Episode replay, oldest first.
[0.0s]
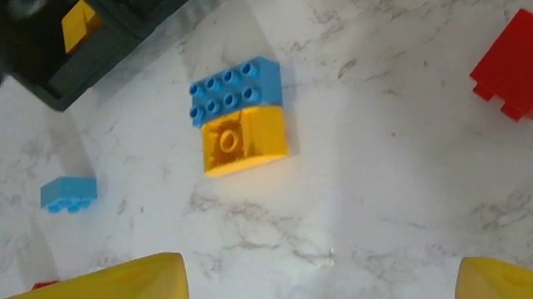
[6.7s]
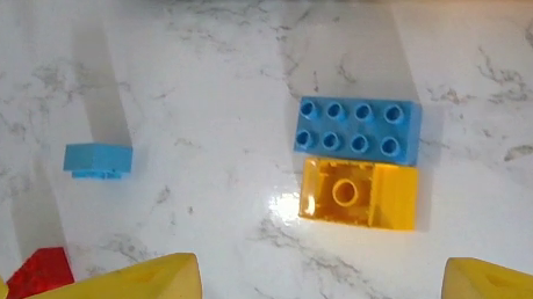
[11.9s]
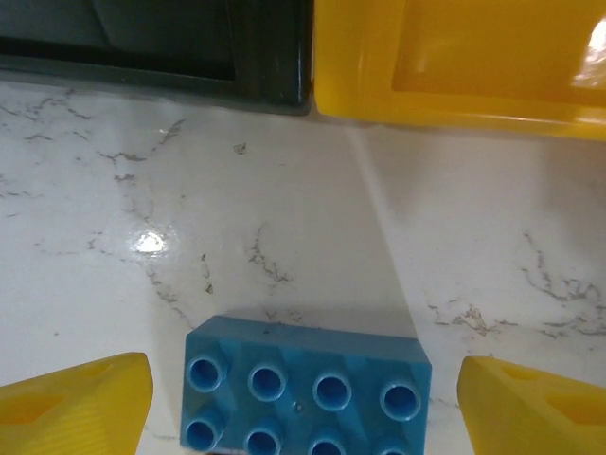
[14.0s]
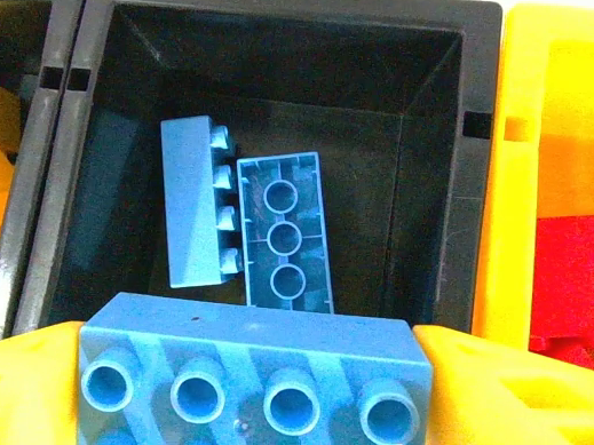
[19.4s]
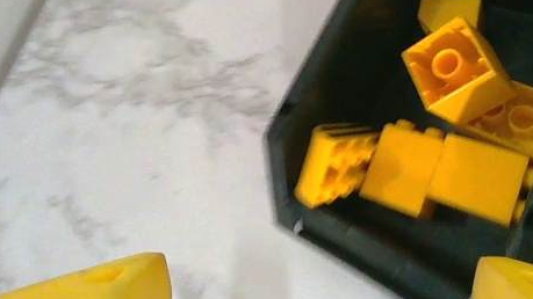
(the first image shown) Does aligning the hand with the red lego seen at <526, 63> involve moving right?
Yep.
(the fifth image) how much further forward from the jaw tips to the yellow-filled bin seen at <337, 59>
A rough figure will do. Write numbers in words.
One hundred thirty-eight millimetres.
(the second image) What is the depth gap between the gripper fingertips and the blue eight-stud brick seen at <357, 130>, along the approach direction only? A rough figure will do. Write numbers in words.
One hundred thirty-eight millimetres.
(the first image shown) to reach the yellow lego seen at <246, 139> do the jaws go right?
Nope.
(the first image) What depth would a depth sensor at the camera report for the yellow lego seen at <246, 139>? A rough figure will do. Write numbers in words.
Two hundred seventy millimetres.
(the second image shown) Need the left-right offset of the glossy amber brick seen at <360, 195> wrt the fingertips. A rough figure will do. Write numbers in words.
Eighteen millimetres right.
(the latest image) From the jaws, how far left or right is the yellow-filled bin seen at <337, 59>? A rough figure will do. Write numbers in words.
Seven millimetres right.
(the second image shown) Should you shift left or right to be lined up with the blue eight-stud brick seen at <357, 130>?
Right.
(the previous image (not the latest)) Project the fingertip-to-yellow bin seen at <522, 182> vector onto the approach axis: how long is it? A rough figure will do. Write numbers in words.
Thirty-one millimetres.
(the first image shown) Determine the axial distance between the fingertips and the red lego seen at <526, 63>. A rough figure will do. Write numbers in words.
One hundred seventeen millimetres.
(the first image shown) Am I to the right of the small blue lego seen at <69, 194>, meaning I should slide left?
Yep.
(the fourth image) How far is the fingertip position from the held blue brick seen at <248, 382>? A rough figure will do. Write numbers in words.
Fifteen millimetres.
